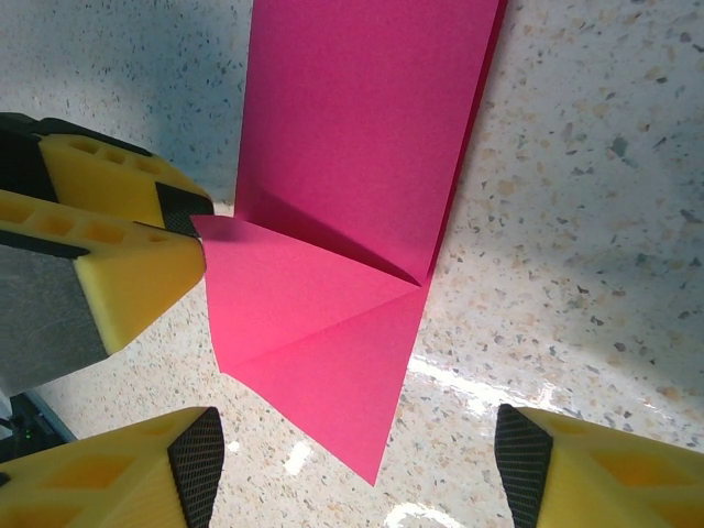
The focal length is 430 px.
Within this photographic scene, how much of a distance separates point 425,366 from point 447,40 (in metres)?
0.097

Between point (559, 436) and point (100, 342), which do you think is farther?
point (100, 342)

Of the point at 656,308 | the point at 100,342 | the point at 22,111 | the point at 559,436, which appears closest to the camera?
the point at 559,436

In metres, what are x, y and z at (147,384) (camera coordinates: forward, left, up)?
(0.280, 0.135, -0.076)

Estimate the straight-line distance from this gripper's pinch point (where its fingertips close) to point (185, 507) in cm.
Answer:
3.7

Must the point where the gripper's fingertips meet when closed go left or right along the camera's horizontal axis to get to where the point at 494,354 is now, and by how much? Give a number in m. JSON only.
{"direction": "right", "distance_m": 0.040}

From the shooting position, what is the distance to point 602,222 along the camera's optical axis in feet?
0.333

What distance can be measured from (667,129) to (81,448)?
5.06 inches

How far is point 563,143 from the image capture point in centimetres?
10.4

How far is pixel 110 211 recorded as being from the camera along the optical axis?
162 mm

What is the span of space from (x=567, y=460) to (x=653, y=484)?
0.012 metres

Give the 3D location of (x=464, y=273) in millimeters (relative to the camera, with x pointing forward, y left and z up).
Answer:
(126, -32, -1)

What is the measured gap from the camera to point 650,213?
0.095 metres

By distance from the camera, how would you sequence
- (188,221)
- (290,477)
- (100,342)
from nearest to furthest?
(100,342)
(188,221)
(290,477)

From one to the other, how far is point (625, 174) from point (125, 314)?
136 millimetres

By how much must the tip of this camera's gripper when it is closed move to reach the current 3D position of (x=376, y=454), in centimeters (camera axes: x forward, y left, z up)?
(6.9, -0.7, -3.6)

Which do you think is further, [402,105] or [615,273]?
[402,105]

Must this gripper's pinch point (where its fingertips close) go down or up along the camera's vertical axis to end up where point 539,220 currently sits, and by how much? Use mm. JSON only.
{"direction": "up", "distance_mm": 47}

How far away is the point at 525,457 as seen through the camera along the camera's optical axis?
7.9cm

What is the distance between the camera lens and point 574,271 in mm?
107

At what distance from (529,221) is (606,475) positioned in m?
0.066

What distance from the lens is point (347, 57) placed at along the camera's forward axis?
138mm

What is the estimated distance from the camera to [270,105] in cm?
16.3

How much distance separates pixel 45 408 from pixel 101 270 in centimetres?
45.7

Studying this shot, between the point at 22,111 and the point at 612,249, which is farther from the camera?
the point at 22,111

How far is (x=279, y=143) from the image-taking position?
6.41 inches

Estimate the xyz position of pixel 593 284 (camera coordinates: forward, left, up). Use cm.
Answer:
(10.5, -5.9, -0.4)
